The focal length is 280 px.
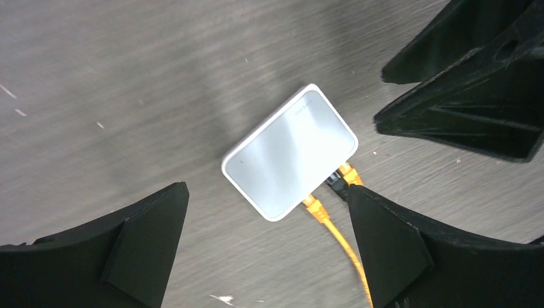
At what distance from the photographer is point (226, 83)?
9.17 inches

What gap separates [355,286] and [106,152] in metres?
0.27

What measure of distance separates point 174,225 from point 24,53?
7.57 inches

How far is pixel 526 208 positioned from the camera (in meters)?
0.31

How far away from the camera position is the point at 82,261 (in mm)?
66

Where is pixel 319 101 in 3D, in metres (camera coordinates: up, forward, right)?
(0.043, 0.226, 0.039)

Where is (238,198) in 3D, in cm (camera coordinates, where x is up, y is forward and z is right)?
(-3.9, 24.8, -2.9)

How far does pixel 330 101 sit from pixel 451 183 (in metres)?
0.16

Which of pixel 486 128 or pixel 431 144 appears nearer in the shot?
pixel 486 128

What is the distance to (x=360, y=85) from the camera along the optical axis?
0.832ft

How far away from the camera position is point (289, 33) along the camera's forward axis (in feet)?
0.78

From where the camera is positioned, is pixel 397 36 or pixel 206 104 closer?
pixel 206 104

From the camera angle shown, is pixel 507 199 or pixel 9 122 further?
pixel 507 199

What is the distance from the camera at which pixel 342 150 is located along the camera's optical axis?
235 millimetres

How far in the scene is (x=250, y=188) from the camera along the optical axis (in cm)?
22.5

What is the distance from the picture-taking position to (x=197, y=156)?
23.7 cm

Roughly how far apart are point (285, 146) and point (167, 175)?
10.2 centimetres
